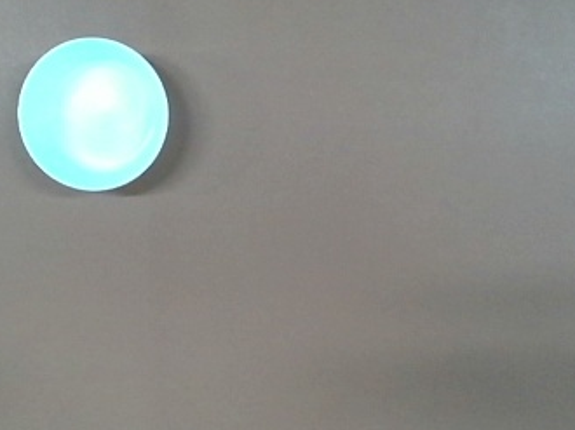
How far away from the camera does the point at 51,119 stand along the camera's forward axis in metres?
0.537

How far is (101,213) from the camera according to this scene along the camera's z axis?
56.8cm

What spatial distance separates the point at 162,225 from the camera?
1.877 feet

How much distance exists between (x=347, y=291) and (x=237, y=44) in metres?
0.229

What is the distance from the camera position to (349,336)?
1.947 feet

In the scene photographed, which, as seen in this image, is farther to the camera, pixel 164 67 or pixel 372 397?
pixel 372 397

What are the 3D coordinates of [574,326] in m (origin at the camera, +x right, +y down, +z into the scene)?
(0.243, 0.095, 0.604)

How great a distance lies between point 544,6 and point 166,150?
33.1 cm

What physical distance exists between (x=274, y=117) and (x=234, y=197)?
75 millimetres

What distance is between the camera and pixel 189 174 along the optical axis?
568mm

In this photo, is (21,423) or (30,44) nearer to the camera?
(30,44)

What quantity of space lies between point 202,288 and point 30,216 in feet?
0.531

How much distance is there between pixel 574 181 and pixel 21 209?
469mm

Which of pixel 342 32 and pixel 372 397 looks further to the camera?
pixel 372 397

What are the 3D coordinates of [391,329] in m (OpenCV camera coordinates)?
(0.088, 0.099, 0.595)

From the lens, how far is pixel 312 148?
57.2 cm

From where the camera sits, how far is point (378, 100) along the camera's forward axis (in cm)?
57.1

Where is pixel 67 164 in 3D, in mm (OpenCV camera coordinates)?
(-183, -42, 544)

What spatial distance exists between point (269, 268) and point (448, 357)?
6.84 inches

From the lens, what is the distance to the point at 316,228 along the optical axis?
0.580 metres

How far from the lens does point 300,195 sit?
57.6 cm
